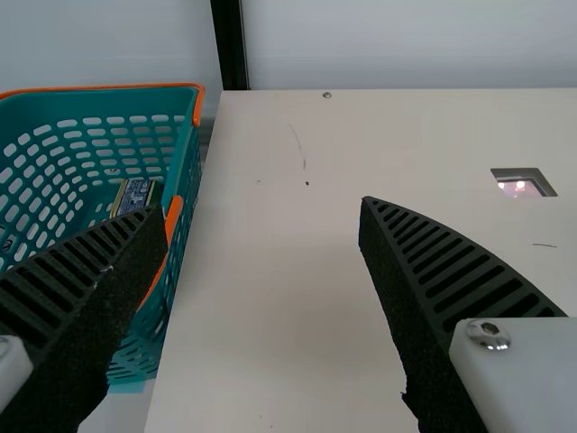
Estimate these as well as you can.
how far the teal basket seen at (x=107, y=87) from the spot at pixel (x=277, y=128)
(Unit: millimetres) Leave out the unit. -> 254
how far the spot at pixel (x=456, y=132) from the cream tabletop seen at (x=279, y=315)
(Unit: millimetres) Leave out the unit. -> 364
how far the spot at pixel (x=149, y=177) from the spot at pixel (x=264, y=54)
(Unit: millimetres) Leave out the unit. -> 284
